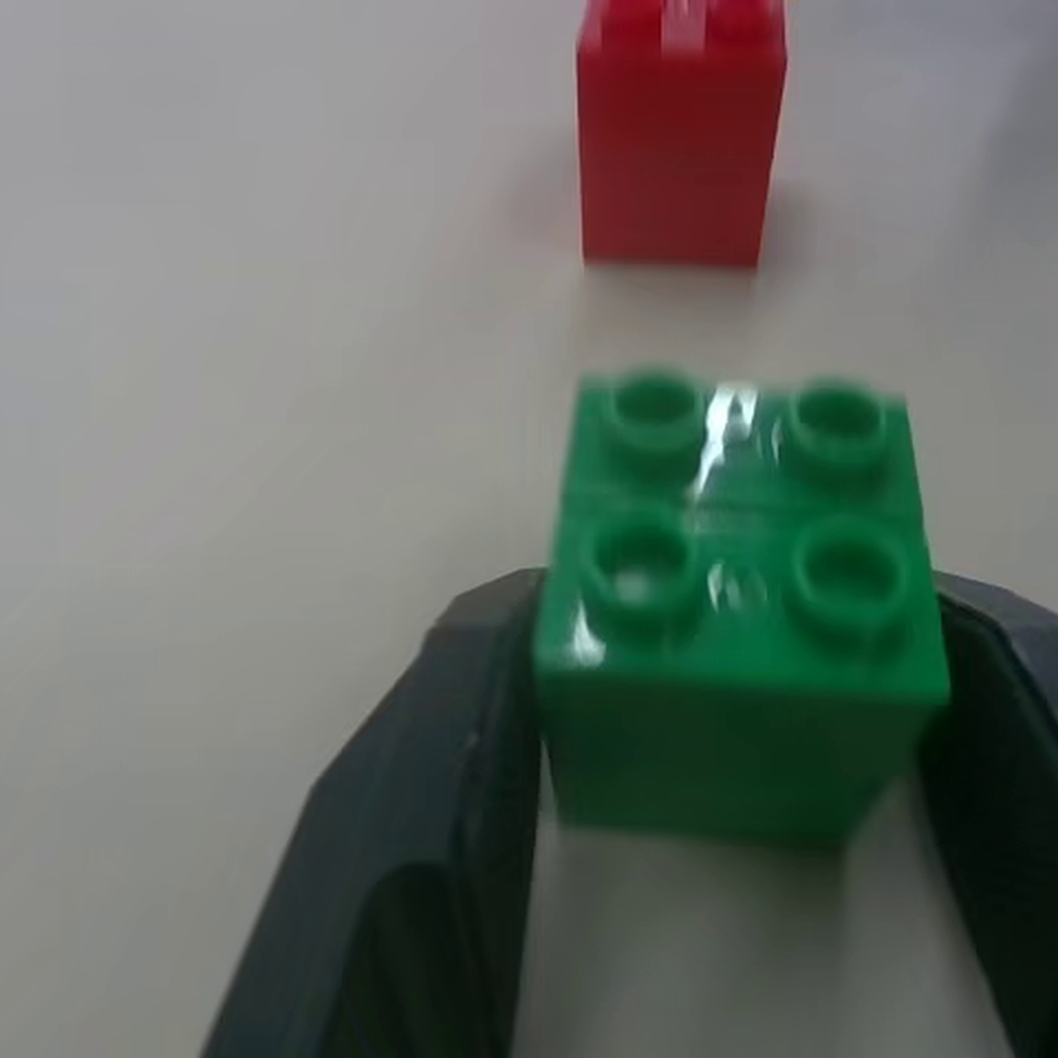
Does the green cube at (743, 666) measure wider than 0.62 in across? Yep
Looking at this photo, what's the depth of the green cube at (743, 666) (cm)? 7.0 cm
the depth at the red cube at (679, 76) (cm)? 12.9 cm
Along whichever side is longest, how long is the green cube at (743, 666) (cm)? 4.6 cm
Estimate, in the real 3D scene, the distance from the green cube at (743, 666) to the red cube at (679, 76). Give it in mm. 99 mm
